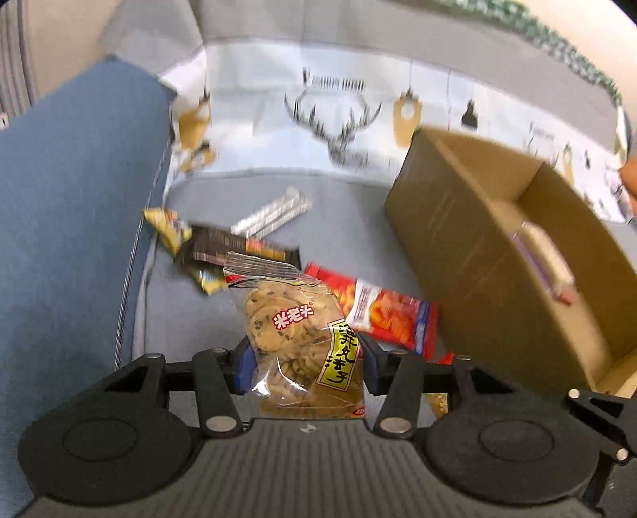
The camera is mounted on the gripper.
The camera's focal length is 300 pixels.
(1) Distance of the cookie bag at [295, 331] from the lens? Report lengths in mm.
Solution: 127 millimeters
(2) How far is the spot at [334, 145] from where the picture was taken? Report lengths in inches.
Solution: 18.7 inches
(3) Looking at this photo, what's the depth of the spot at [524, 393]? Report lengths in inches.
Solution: 2.4 inches
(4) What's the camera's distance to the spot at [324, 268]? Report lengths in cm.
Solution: 29.8 centimeters
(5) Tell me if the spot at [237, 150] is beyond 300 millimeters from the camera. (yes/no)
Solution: Yes
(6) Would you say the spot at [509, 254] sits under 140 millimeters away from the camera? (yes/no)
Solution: No
